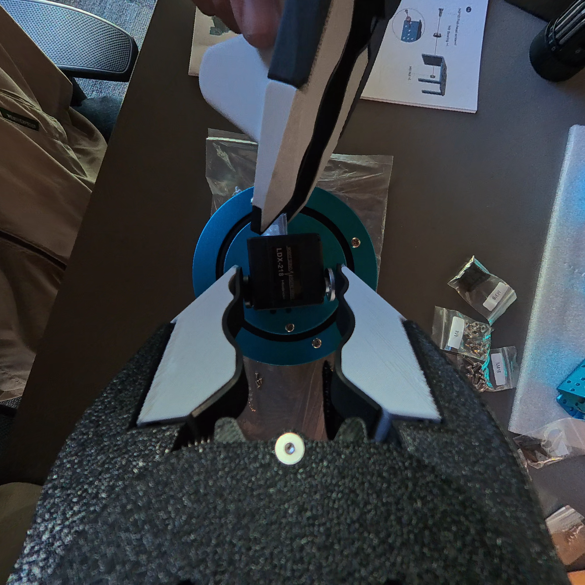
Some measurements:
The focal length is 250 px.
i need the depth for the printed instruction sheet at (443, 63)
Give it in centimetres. 24.6cm.
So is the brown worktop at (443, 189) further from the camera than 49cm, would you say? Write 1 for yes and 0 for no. 0
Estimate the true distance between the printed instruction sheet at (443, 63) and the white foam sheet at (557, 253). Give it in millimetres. 221mm.
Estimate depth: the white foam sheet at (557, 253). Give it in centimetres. 24.2cm.
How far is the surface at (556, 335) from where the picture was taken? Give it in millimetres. 240mm.
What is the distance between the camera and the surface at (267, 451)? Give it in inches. 2.0in.
